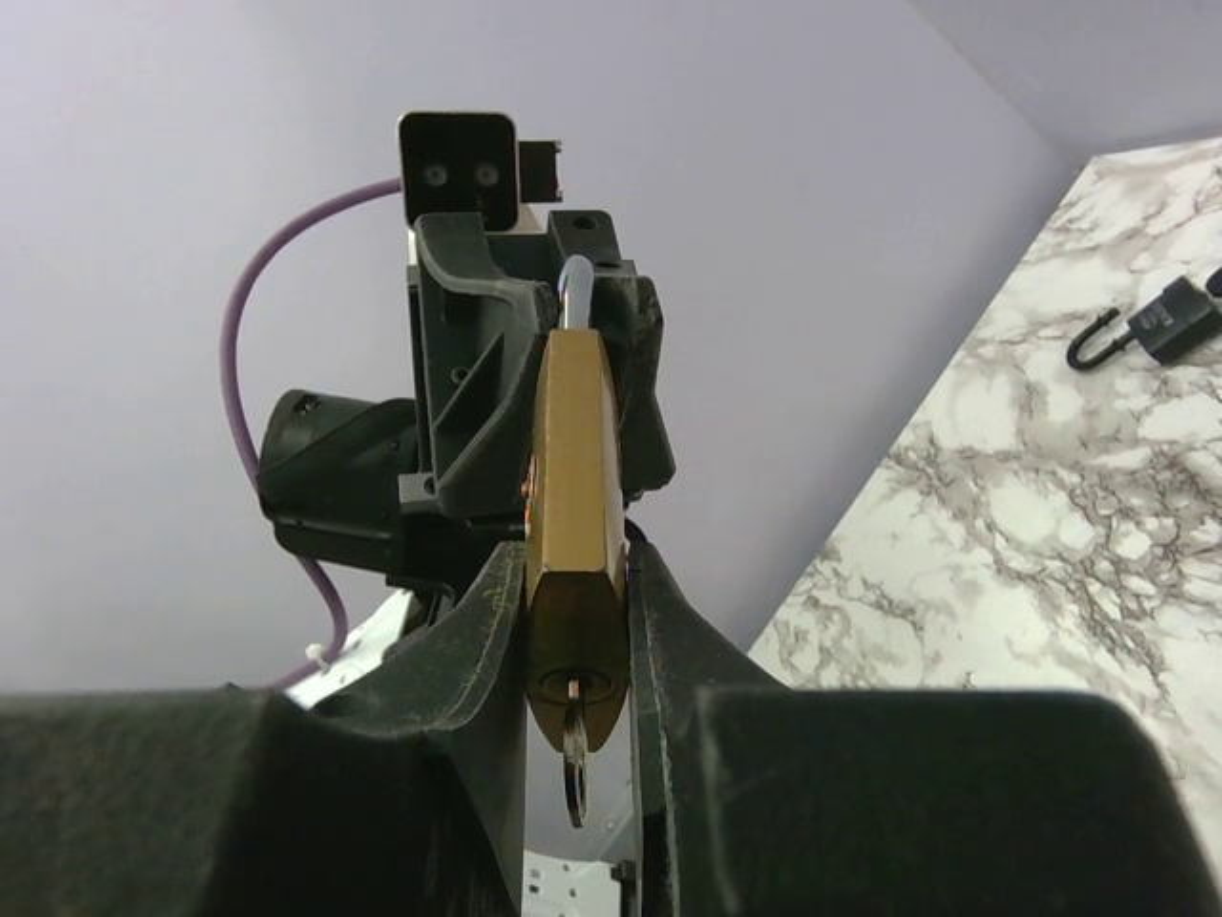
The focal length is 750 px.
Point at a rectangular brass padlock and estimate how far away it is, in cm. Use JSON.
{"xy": [575, 497], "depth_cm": 10.6}
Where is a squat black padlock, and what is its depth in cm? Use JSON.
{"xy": [1180, 319], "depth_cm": 53.0}
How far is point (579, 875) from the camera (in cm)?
53.8
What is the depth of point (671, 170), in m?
0.70
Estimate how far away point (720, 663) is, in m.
0.09
